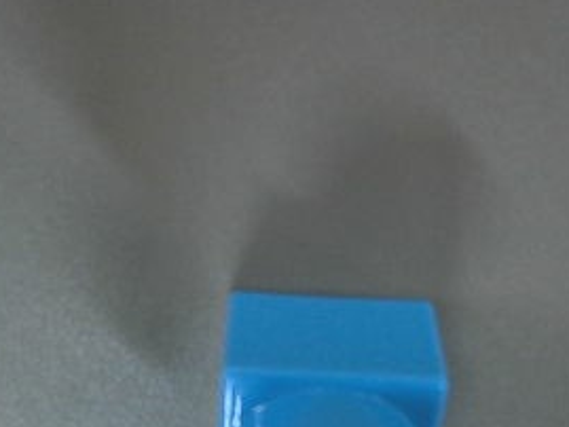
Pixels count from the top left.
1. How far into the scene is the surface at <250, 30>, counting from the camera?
0.132 metres from the camera.
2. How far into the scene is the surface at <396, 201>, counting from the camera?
0.146 metres from the camera.
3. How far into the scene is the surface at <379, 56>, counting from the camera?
0.134 metres from the camera.
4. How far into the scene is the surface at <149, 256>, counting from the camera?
0.152 metres from the camera.
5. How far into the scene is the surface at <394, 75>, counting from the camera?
0.136 metres from the camera.
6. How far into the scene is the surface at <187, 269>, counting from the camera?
0.153 metres from the camera.
